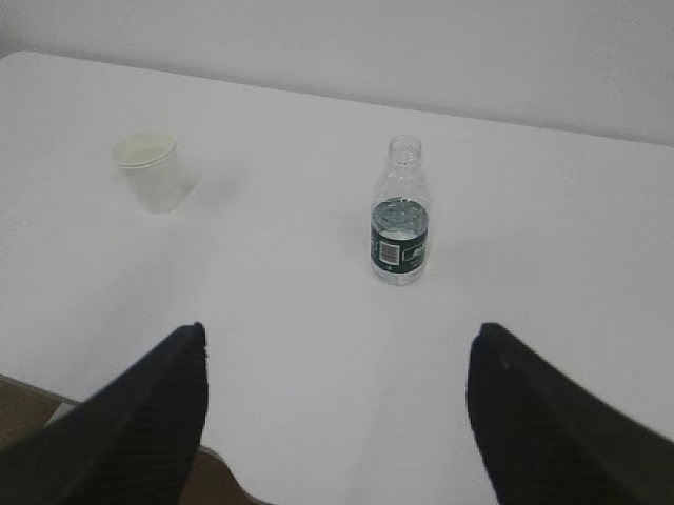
Input: Compare the depth of the paper cup and the bottle. Which is farther?
Output: the paper cup
Input: what is distance between the paper cup at (153, 169) and the bottle at (401, 213)
Output: 0.31 metres
Input: Compared to 0.05 metres, is the paper cup wider?
Output: yes
Input: What is the real-world size of the paper cup at its longest?
Output: 0.10 metres
